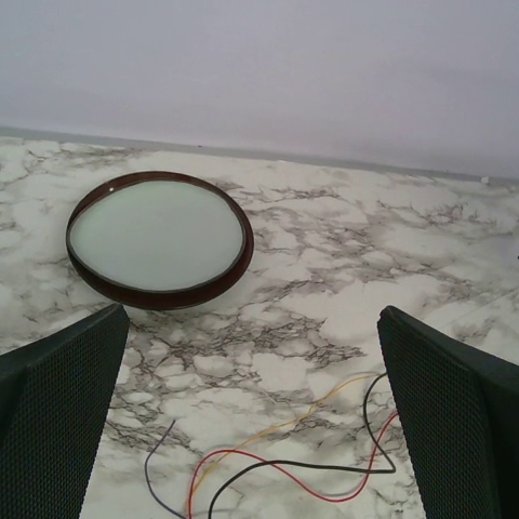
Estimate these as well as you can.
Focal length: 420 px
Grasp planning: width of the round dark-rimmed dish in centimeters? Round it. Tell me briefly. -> About 20 cm across.
